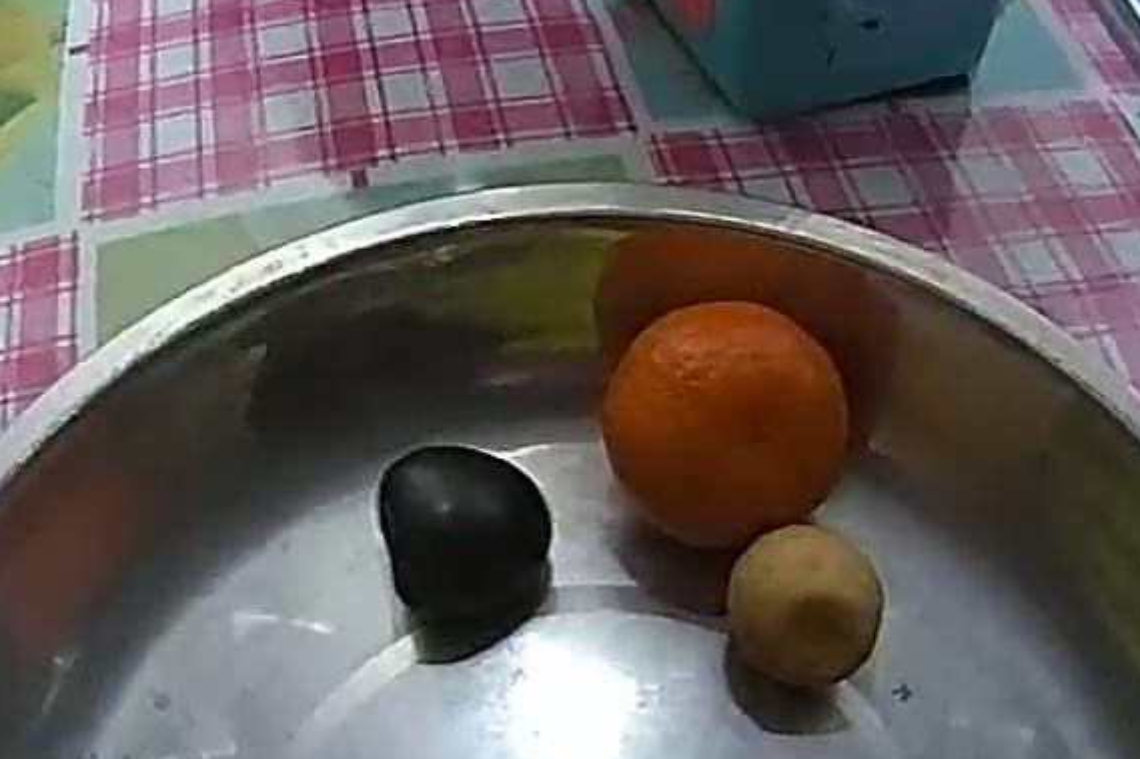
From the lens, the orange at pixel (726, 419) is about 18.4cm away.
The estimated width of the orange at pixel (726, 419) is 3.9cm.
